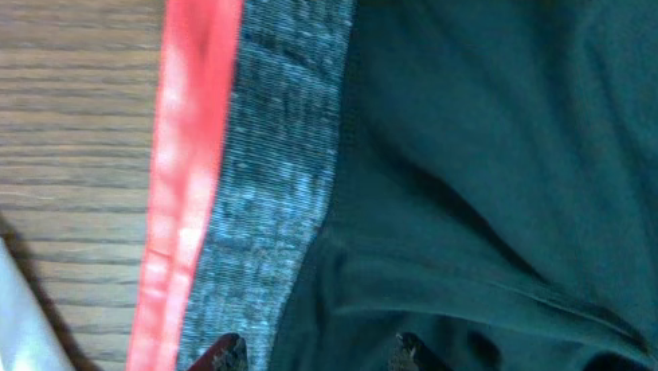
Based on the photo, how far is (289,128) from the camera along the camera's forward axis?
0.154 metres

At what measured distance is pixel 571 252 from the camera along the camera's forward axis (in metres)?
0.186

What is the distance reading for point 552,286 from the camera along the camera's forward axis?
0.190 metres

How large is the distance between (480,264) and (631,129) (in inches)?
3.10

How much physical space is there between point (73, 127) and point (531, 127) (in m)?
0.169

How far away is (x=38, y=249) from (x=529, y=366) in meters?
0.216

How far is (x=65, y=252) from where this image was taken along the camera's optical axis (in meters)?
0.164

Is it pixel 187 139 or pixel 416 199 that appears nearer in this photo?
pixel 187 139

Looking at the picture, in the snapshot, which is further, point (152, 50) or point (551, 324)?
point (551, 324)

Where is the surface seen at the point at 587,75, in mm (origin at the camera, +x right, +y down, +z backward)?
(96, -41, -164)

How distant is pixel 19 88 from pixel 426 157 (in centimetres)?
14.6

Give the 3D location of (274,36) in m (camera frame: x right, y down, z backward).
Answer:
(-0.018, -0.049, -0.145)

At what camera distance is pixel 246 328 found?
17.4 centimetres

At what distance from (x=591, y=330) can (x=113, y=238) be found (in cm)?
20.7

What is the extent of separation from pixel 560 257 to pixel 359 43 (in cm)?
12.4

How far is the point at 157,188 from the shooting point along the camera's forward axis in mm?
155

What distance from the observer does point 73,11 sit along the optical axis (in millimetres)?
140

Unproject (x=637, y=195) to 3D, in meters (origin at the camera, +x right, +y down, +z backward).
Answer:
(0.129, 0.004, -0.183)

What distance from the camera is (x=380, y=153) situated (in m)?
0.168

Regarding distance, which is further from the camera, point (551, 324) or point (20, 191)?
point (551, 324)

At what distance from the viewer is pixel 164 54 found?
142mm
